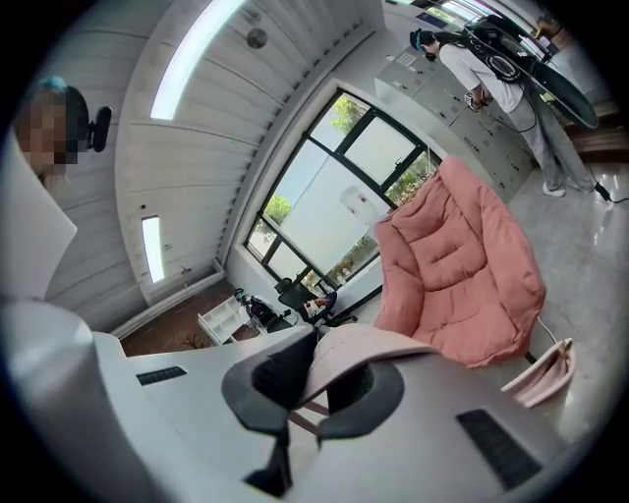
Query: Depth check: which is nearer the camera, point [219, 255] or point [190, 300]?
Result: point [190, 300]
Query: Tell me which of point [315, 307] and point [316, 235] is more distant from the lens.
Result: point [316, 235]
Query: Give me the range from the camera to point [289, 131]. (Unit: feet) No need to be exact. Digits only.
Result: 6
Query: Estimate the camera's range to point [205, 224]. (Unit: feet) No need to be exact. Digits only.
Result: 7
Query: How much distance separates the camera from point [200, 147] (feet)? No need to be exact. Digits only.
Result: 4
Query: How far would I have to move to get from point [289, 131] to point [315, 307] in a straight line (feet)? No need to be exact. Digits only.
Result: 9
